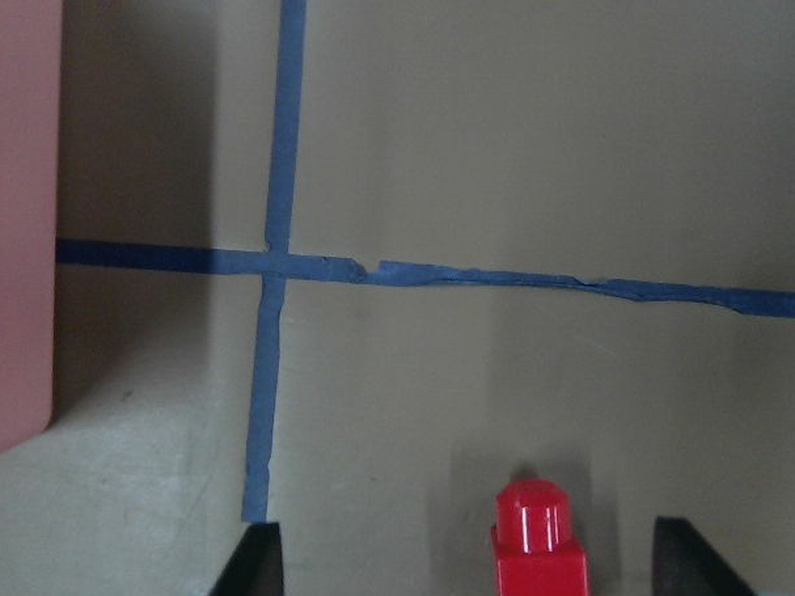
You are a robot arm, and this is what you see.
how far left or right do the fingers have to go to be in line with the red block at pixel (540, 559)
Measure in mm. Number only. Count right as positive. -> +30
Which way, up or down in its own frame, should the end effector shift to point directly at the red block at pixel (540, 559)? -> down
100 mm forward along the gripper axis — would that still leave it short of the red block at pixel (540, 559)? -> no
